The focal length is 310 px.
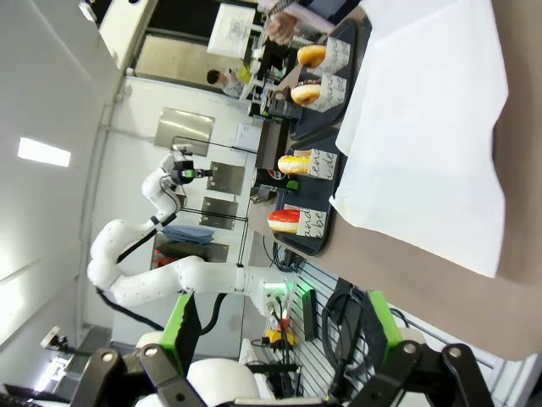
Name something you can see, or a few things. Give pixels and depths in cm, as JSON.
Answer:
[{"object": "white paper", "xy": [423, 127], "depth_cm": 31.0}]

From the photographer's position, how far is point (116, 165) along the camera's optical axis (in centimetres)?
187.4

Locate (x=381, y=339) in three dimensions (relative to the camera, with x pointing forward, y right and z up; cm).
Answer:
(10.3, 4.3, -4.7)

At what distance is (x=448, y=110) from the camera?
277 mm

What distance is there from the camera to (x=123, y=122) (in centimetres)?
188.9

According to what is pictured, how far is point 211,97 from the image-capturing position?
198.1 centimetres

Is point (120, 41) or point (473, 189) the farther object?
point (120, 41)

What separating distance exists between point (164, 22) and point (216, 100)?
102.6 centimetres

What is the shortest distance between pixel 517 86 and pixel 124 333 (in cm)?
229.1

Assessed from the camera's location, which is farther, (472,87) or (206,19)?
(206,19)

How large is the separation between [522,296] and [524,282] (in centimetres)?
1.1

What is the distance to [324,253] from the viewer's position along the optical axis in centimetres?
50.6

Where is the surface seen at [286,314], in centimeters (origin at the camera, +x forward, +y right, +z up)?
(78.9, 5.4, -26.7)

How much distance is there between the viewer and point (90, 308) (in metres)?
1.876

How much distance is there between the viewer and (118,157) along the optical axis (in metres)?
1.877

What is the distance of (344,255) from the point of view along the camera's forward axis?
1.487 feet

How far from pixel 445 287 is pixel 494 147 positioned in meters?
0.146

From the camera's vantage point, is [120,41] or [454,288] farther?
[120,41]
